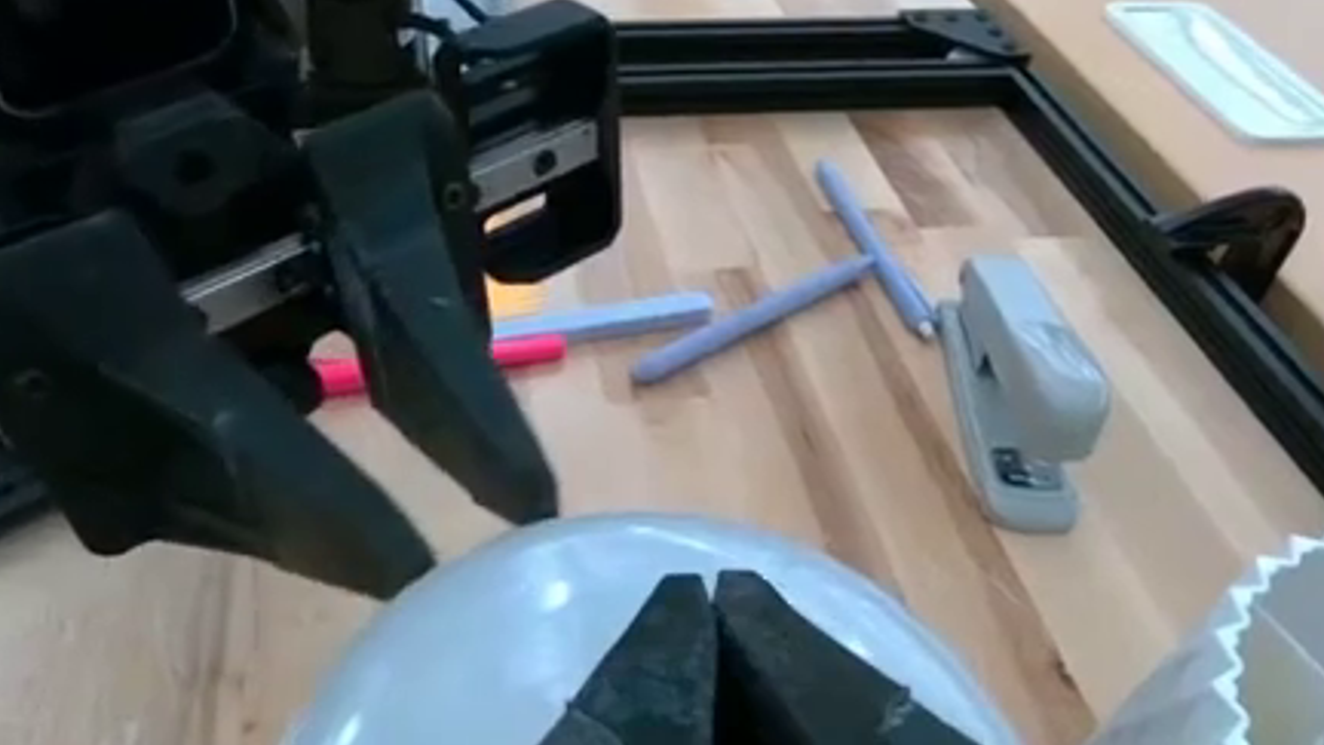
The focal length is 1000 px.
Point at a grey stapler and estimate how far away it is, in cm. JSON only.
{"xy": [1028, 381], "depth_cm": 31.3}
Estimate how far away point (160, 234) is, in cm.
15.6
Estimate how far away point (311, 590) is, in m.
0.279
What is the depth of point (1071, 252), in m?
0.390
